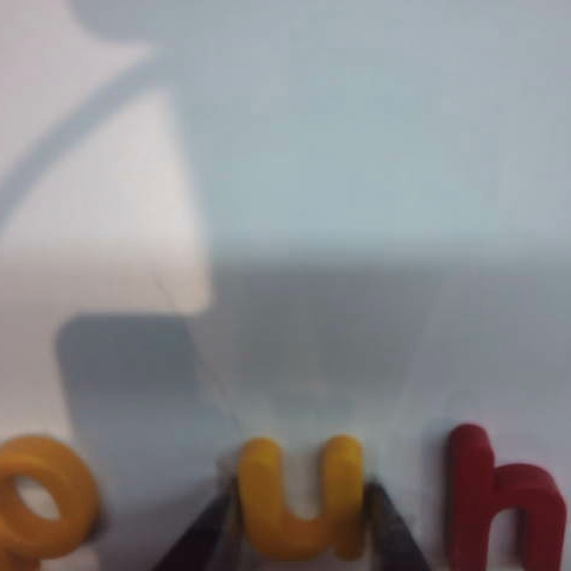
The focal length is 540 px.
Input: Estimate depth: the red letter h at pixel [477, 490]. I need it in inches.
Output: 3.7 inches.
